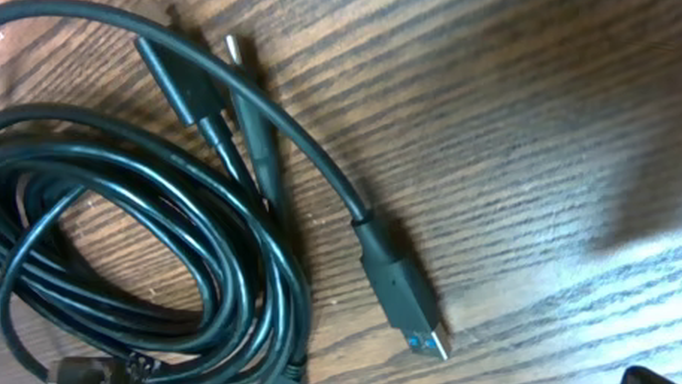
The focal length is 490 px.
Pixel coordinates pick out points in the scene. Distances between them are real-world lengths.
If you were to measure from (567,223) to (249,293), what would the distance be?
8.8 centimetres

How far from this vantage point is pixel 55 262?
181 mm

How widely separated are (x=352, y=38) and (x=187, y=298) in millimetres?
112

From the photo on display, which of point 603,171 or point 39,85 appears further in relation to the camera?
point 39,85

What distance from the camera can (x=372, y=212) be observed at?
0.122 meters

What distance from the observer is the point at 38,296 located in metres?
0.186

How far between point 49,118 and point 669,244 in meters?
0.167

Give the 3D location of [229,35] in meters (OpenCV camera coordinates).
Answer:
(-0.027, -0.039, 0.124)

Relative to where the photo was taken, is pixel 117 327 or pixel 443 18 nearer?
pixel 443 18

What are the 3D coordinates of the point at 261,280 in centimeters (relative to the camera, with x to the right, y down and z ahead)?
(-2.3, 2.6, 14.3)

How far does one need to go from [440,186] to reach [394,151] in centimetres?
1.4

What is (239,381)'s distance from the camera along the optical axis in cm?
16.2

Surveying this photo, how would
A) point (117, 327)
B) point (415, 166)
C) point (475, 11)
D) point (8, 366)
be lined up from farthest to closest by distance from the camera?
1. point (8, 366)
2. point (117, 327)
3. point (415, 166)
4. point (475, 11)

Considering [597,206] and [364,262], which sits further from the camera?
[364,262]

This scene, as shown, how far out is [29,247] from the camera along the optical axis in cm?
16.9

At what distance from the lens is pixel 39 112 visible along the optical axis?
14.6cm

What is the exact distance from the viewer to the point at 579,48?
3.74 inches

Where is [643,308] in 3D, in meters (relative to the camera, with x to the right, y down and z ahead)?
(0.075, 0.029, 0.113)

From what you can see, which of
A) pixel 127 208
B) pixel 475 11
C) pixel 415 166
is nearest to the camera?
pixel 475 11

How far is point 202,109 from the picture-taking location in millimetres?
123

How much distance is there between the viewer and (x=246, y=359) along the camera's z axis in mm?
151

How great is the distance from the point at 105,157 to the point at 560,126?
118mm
